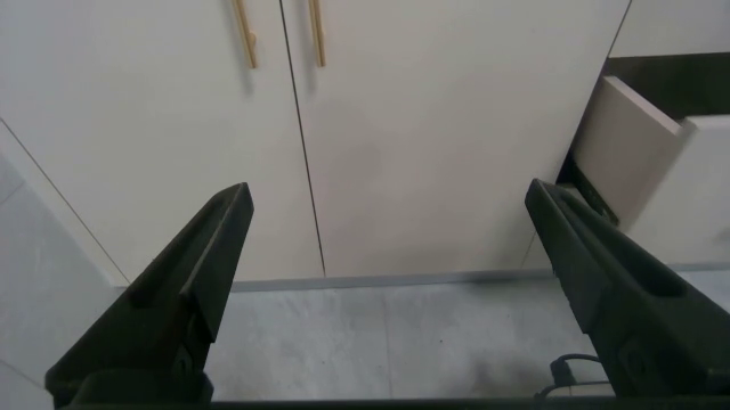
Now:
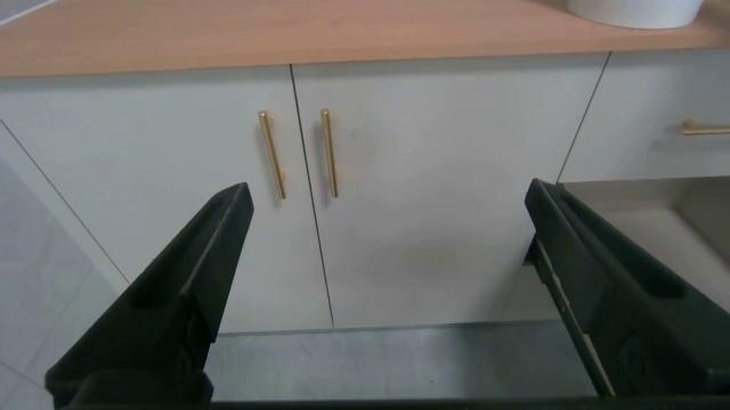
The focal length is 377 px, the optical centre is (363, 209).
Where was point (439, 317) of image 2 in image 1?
[449, 264]
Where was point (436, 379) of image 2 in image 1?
[446, 339]
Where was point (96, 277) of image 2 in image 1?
[26, 195]
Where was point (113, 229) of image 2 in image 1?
[39, 122]
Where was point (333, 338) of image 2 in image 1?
[326, 296]
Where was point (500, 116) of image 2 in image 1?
out of view
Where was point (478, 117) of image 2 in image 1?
out of view
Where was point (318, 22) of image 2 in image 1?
out of view
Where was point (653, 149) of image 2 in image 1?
out of view
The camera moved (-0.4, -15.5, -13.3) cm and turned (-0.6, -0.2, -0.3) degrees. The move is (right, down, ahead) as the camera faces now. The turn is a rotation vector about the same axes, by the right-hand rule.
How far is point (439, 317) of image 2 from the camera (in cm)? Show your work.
Same point in image 1: (449, 264)
Lens distortion: small
Corrected for the turn = (449, 264) rotated by (0.6, 0.2, 0.3) degrees = (450, 260)
Parallax in y = 260 - 317 = -57 px
Pixels from centre = 260 - 209 = 51 px
Depth = (focal length · move down - pixels from centre · move ahead) / parallax = (377 · (-15.5) - 51 · (-13.3)) / (-57) = (-5843.5 - (-678.3)) / (-57) = -5165.2 / (-57) = 90.6 cm
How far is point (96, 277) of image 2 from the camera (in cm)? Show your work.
Same point in image 1: (26, 195)
Lens distortion: small
Corrected for the turn = (26, 195) rotated by (0.6, 0.2, 0.3) degrees = (28, 189)
Parallax in y = 189 - 277 = -88 px
Pixels from centre = 189 - 209 = -20 px
Depth = (focal length · move down - pixels from centre · move ahead) / parallax = (377 · (-15.5) - (-20) · (-13.3)) / (-88) = (-5843.5 - 266) / (-88) = -6109.5 / (-88) = 69.4 cm
